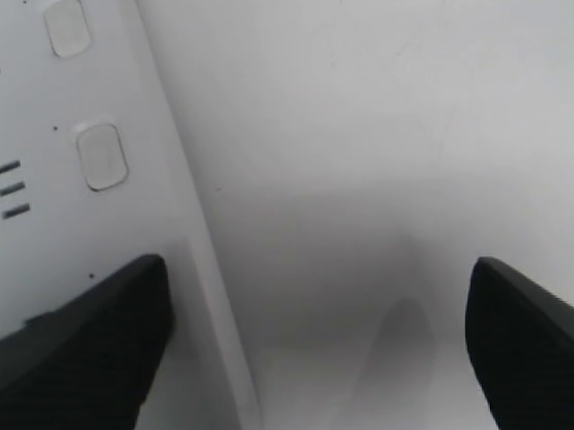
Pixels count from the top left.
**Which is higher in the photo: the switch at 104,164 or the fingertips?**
the switch at 104,164

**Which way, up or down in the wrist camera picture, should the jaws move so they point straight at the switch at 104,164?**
up

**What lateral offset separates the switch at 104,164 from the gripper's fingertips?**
left 2.2 in

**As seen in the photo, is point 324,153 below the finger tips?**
no

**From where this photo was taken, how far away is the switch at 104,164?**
5.2 in

